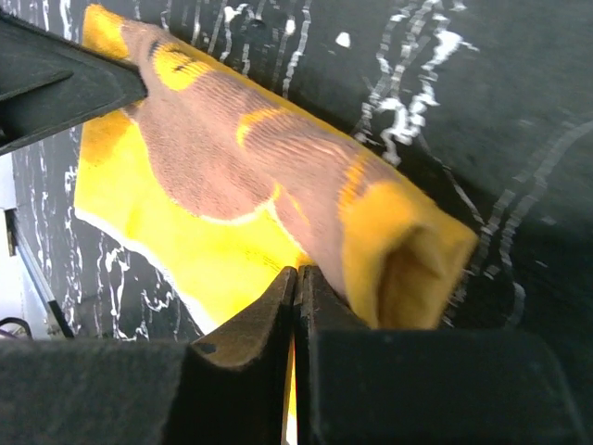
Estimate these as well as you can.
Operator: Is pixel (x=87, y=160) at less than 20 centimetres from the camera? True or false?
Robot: false
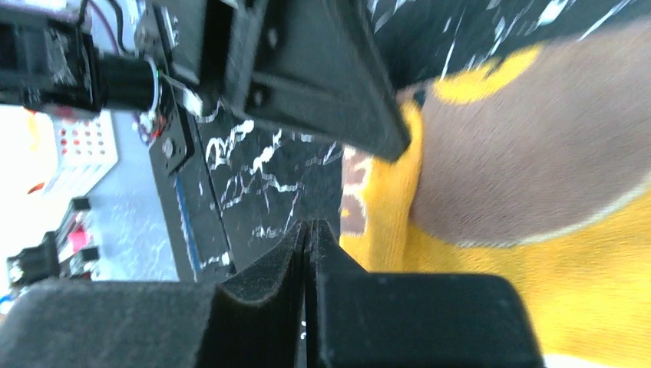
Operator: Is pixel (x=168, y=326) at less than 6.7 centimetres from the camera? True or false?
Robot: true
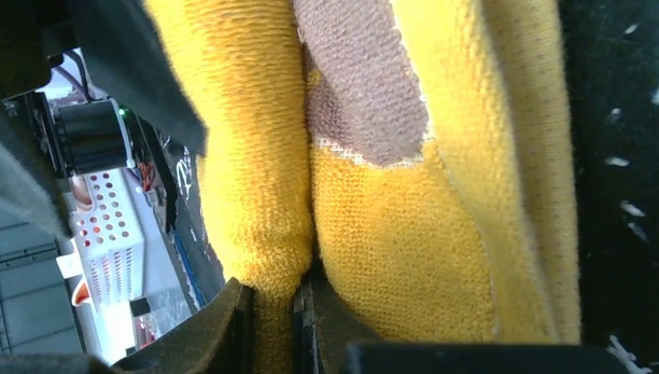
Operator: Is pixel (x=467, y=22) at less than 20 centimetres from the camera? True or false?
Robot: true
